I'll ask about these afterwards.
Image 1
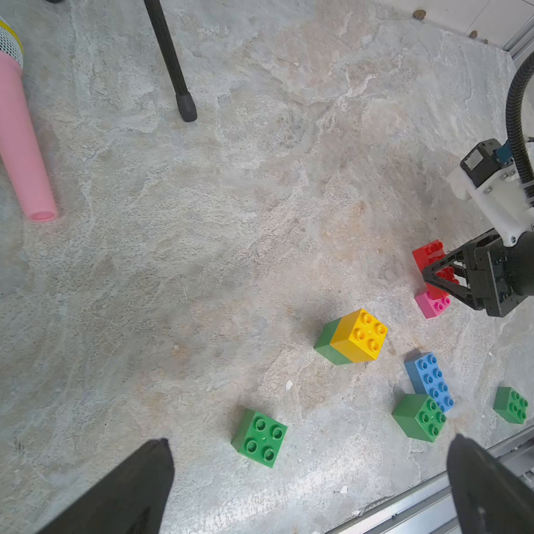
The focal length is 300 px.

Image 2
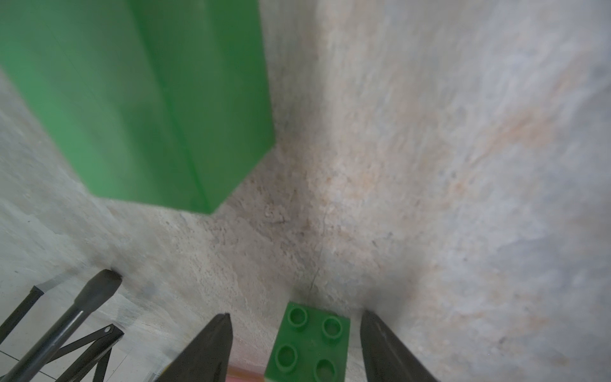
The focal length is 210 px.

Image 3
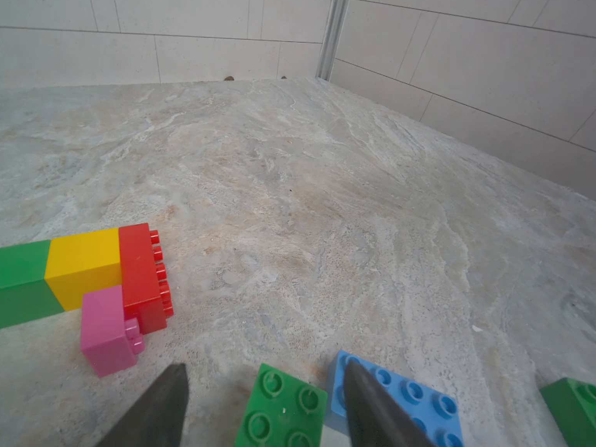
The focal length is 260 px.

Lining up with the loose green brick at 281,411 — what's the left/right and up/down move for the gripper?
To line the gripper up with the loose green brick at 281,411, it should move 0.006 m right and 0.025 m down.
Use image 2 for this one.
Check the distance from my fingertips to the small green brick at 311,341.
The small green brick at 311,341 lies roughly 0.011 m from the fingertips.
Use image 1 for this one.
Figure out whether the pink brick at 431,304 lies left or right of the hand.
With the gripper as reference, the pink brick at 431,304 sits to the right.
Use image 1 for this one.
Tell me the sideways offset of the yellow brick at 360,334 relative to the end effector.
Seen from the wrist camera, the yellow brick at 360,334 is offset from the fingertips by 0.043 m right.
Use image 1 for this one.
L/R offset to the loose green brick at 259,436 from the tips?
In the left-right direction, the loose green brick at 259,436 is displaced from the claw by 0.041 m left.
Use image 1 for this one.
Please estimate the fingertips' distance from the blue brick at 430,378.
The separation between the fingertips and the blue brick at 430,378 measures 0.285 m.
